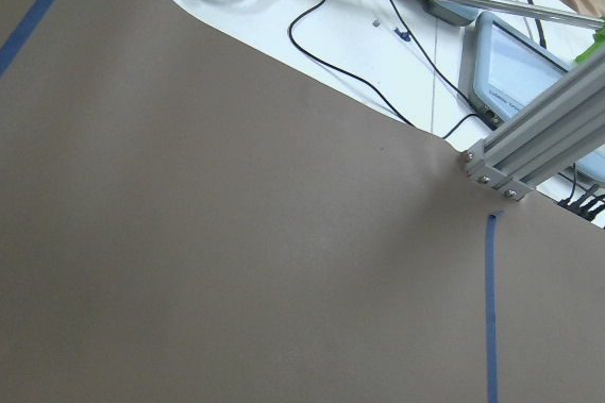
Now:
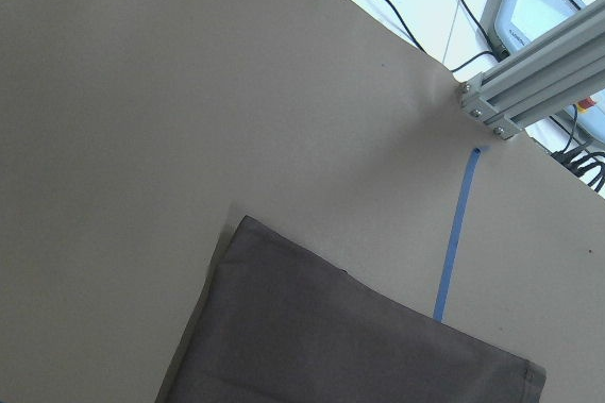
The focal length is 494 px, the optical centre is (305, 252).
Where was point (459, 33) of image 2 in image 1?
[441, 101]
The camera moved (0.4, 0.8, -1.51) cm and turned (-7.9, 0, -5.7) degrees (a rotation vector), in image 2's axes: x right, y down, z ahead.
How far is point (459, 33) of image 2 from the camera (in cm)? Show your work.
Match in image 1: (441, 101)
Lens distortion: small
Corrected for the turn = (441, 101) rotated by (7.9, 0, 5.7) degrees = (467, 38)
Disparity in x = 467 - 459 = 8 px, too small to triangulate
Depth by eye: about 67.7 cm
